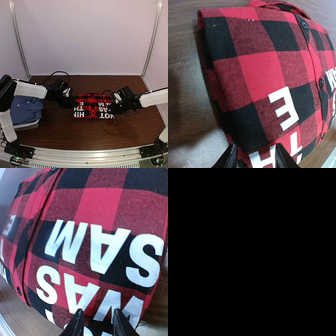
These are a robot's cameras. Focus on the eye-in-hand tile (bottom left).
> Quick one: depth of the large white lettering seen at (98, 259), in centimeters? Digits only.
8.9
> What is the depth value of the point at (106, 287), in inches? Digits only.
3.4
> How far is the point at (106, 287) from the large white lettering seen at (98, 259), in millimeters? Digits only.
23
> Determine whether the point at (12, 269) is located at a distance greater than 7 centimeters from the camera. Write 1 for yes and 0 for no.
1
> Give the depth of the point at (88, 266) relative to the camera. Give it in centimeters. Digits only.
9.3
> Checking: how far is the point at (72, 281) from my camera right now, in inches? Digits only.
3.9
